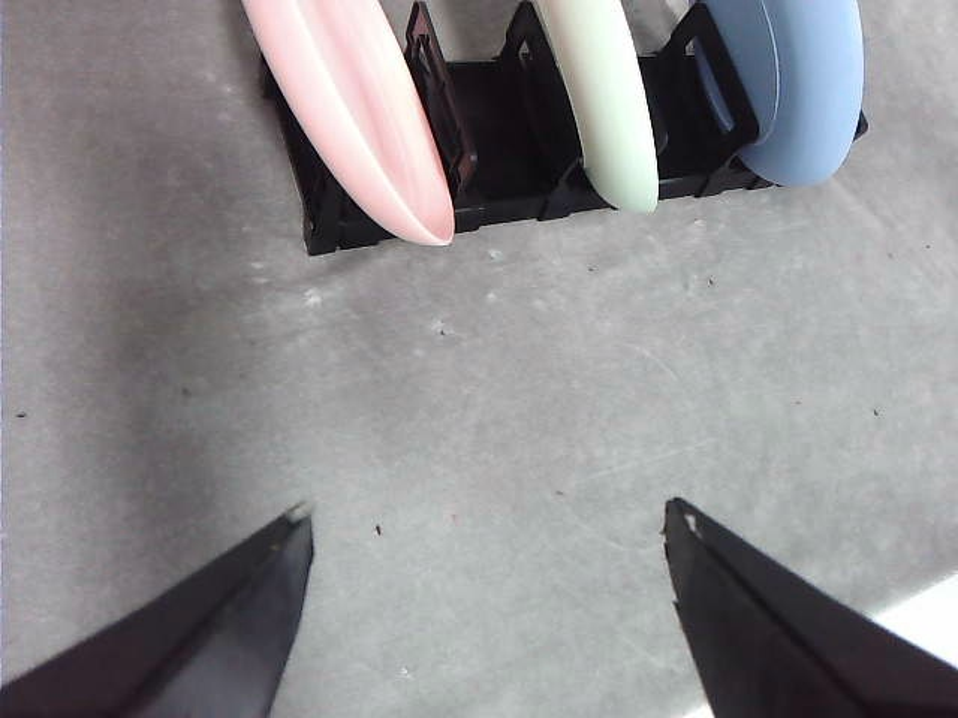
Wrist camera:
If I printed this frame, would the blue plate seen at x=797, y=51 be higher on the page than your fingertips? yes
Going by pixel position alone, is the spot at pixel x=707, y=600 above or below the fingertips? below
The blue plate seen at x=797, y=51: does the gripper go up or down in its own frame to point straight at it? up
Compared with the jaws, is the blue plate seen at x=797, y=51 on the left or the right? right
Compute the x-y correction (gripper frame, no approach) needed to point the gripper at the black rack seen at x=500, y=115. right: 0.6 cm, up: 6.5 cm
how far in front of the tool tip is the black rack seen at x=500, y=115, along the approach 39.1 cm
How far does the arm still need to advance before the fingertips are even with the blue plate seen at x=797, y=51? 32.0 cm
